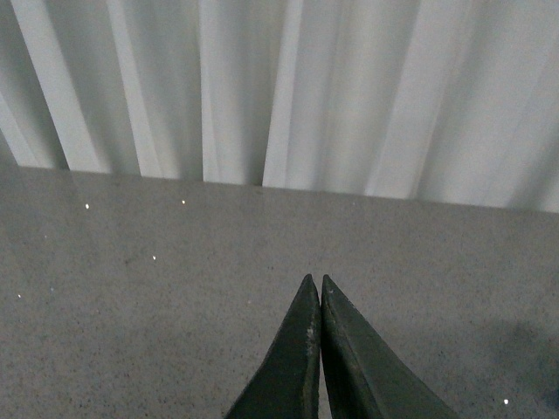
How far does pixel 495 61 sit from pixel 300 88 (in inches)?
11.44

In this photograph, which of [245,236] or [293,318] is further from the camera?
[245,236]

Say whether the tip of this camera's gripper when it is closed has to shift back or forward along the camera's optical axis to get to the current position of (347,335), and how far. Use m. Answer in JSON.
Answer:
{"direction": "back", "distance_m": 0.028}

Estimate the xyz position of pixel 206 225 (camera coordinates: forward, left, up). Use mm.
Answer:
(575, 120, -18)

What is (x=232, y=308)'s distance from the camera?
1.402ft

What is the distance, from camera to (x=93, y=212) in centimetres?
60.0

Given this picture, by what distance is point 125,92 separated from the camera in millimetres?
597

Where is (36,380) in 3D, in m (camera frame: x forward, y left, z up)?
(0.345, 0.243, -0.165)

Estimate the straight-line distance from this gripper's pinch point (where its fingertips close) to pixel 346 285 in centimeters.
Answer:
38.2

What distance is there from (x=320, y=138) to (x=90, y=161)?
466 millimetres

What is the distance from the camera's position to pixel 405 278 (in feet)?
1.582

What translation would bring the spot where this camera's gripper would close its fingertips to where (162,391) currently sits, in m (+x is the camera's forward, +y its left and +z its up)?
(0.237, 0.123, -0.152)

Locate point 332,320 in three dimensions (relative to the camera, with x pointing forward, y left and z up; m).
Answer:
(0.079, -0.012, -0.024)

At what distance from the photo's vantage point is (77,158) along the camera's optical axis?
70.7cm

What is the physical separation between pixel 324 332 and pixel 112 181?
713 mm

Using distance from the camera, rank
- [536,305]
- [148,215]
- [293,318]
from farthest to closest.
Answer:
[148,215] → [536,305] → [293,318]

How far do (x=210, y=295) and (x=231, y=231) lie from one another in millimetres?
141

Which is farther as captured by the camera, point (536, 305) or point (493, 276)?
point (493, 276)

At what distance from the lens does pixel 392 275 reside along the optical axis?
48.6 cm

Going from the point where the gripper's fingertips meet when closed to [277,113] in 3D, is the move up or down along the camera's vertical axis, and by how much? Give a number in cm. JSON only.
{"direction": "up", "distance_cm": 19.2}

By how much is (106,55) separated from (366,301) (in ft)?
1.888

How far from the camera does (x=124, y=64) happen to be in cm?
55.9

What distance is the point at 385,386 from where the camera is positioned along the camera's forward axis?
0.200 ft

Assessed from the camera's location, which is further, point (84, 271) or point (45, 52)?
point (45, 52)

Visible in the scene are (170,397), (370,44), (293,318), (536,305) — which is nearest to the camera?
(293,318)

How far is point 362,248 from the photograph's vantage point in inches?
21.04

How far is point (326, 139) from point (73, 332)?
47.9cm
